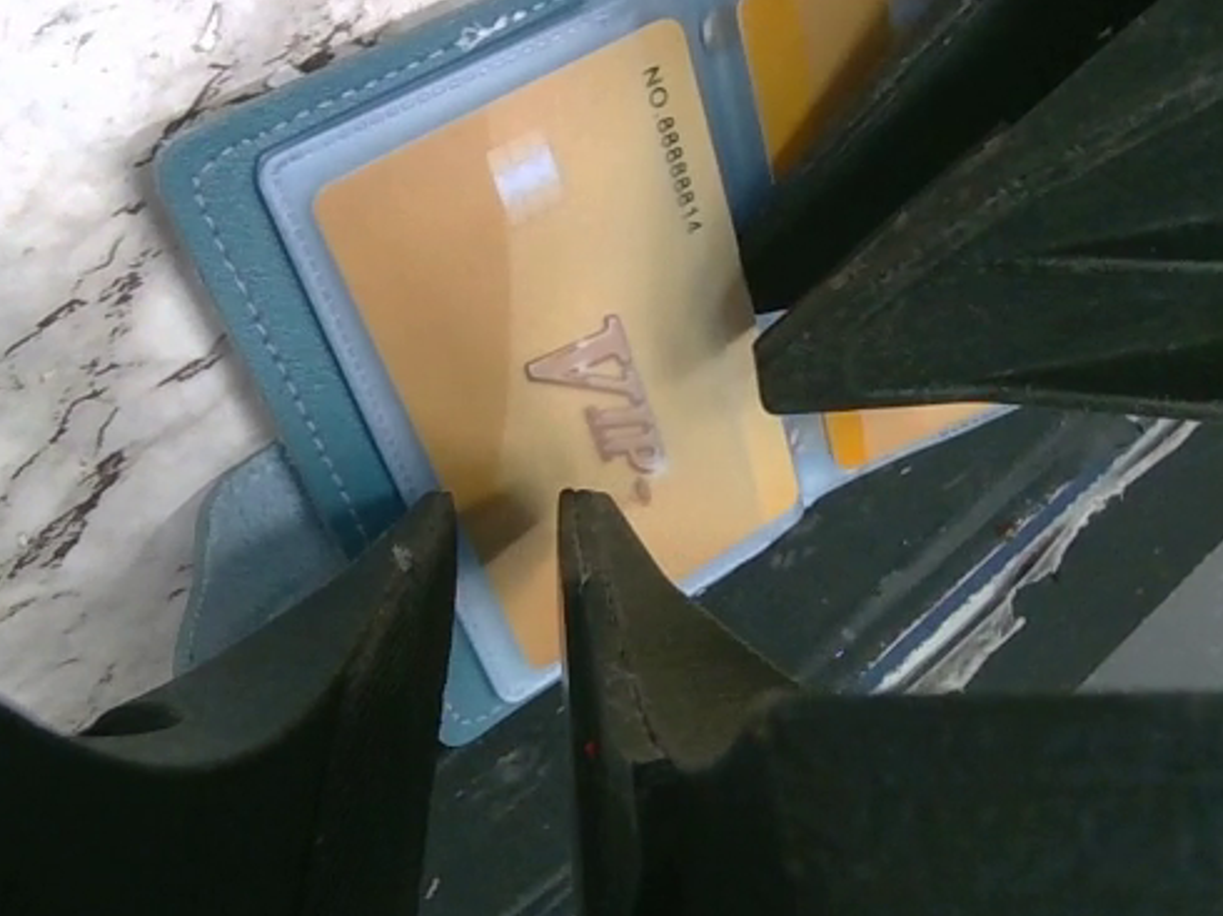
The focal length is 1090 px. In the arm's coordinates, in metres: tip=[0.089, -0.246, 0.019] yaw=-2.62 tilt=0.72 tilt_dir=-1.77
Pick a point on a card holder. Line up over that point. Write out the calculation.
Card holder: pixel (250, 163)
Spot straight below the gripper: (489, 498)
Gap right in the image ≈ -0.029 m
Gap up in the image ≈ 0.049 m
Image right, in the arm's axes = (cos(yaw), sin(yaw)) = (cos(-2.62), sin(-2.62)) = (-0.867, -0.498)
Image up, in the arm's axes = (-sin(yaw), cos(yaw)) = (0.498, -0.867)
Move = gap right × image right + gap up × image up = -0.029 × (-0.867, -0.498) + 0.049 × (0.498, -0.867) = (0.050, -0.028) m
New position = tip + move = (0.089, -0.246) + (0.050, -0.028) = (0.139, -0.274) m
Distance to move = √(0.050² + (-0.028)²) = 0.057 m
Lined up to begin with (within 0.02 m)? 0.057 ≥ 0.02, so no
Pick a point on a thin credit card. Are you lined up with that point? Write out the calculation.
Thin credit card: pixel (530, 233)
Spot straight below the gripper: (489, 498)
Gap right in the image ≈ 0.007 m
Gap up in the image ≈ 0.038 m
Image right, in the arm's axes = (cos(yaw), sin(yaw)) = (cos(-2.62), sin(-2.62)) = (-0.867, -0.498)
Image up, in the arm's axes = (-sin(yaw), cos(yaw)) = (0.498, -0.867)
Move = gap right × image right + gap up × image up = 0.007 × (-0.867, -0.498) + 0.038 × (0.498, -0.867) = (0.013, -0.036) m
New position = tip + move = (0.089, -0.246) + (0.013, -0.036) = (0.102, -0.282) m
Distance to move = √(0.013² + (-0.036)²) = 0.038 m
Lined up (within 0.02 m)? 0.038 ≥ 0.02, so no
